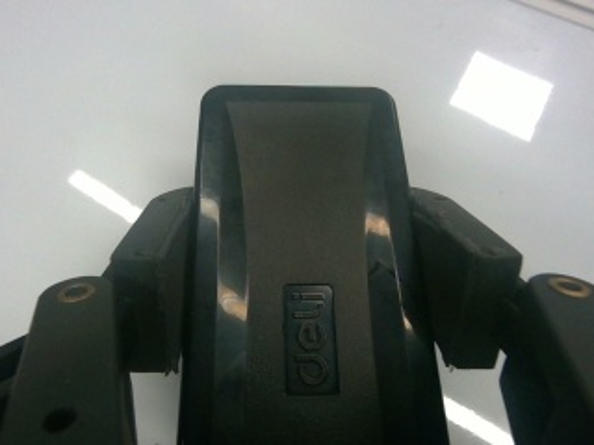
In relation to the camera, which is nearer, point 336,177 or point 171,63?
point 336,177

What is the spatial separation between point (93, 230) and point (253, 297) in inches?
2.84

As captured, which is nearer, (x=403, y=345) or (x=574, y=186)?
(x=403, y=345)

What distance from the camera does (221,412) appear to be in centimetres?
6.8

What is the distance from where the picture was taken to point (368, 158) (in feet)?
0.308

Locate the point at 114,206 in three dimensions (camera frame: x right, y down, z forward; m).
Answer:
(-0.059, -0.005, 0.126)

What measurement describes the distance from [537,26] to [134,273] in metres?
0.205

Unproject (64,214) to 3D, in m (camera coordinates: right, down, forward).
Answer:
(-0.074, -0.003, 0.123)

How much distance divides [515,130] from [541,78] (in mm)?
34

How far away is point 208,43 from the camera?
0.165 m

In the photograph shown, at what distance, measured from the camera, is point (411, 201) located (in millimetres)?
92

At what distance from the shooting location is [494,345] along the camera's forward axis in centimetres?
7.7

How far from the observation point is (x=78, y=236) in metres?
0.120

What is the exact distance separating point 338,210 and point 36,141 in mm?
113

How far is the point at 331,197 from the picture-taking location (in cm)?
8.8

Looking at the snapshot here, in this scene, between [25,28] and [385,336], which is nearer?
[385,336]

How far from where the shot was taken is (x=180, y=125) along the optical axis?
144 millimetres

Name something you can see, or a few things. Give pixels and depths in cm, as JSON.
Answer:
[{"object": "black whiteboard eraser", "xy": [299, 241], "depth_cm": 8.3}]
